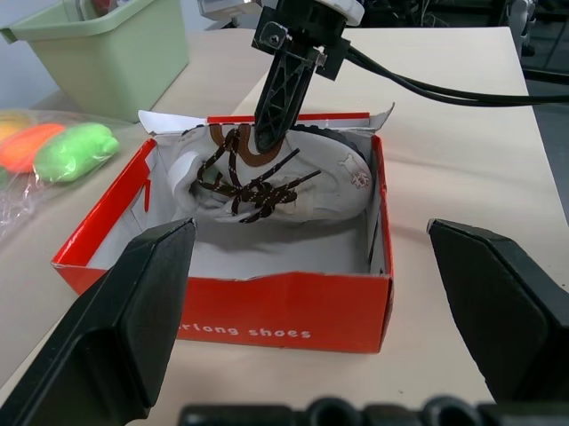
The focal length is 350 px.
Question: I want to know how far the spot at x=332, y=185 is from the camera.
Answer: From the lens, the spot at x=332, y=185 is about 25.6 centimeters away.

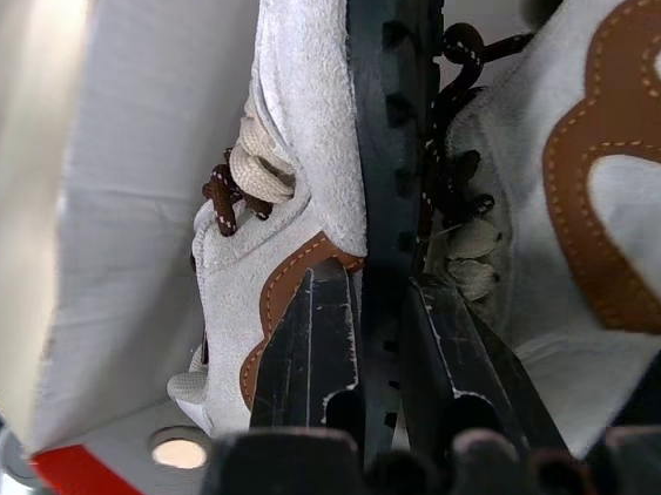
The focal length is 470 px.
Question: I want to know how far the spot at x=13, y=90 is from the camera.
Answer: From the lens, the spot at x=13, y=90 is about 25.9 centimeters away.

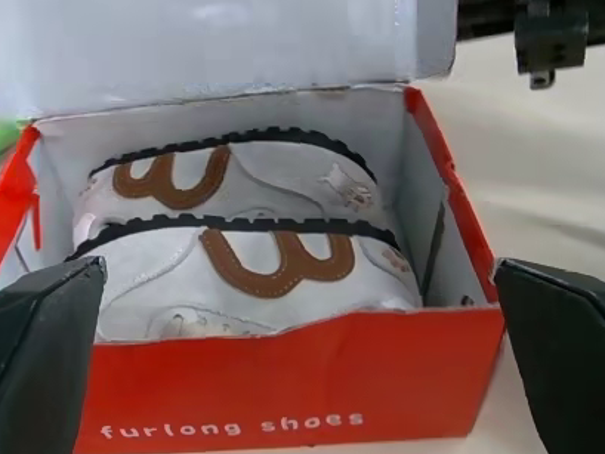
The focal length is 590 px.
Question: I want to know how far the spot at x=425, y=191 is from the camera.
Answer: From the lens, the spot at x=425, y=191 is about 25.5 centimeters away.

